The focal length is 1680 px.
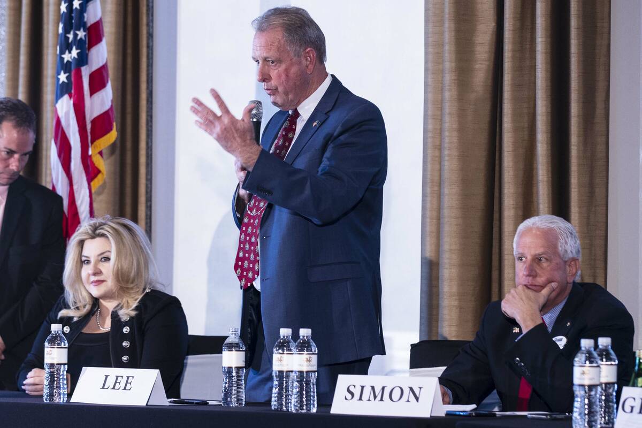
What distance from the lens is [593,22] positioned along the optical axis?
7.73 metres

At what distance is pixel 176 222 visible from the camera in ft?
32.2

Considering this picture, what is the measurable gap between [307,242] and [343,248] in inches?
4.5

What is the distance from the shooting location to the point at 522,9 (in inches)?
313

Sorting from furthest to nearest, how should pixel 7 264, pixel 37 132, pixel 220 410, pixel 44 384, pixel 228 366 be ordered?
pixel 37 132 → pixel 7 264 → pixel 44 384 → pixel 228 366 → pixel 220 410

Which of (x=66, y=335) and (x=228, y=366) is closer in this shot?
(x=228, y=366)

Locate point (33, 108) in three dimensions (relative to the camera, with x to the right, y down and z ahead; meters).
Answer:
(-1.67, -0.62, 9.80)

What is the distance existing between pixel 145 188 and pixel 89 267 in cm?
268

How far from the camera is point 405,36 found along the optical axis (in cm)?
895

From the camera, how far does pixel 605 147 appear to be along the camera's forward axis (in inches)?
302

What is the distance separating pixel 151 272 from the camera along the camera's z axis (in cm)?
716

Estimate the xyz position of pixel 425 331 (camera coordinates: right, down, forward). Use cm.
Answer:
(50, 56, 801)

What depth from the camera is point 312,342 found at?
183 inches

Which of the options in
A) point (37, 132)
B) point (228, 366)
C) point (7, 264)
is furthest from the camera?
point (37, 132)

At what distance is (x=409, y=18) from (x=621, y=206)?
1774mm

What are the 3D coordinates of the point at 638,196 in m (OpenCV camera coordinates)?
(1.48, -0.08, 7.81)

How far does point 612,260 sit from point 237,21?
3.02 metres

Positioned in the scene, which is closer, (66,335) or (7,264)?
(66,335)

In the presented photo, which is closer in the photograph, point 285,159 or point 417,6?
point 285,159

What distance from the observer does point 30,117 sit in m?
8.19

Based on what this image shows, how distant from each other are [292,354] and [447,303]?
3563 millimetres

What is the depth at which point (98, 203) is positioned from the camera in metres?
9.51

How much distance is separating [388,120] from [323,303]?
12.4 ft
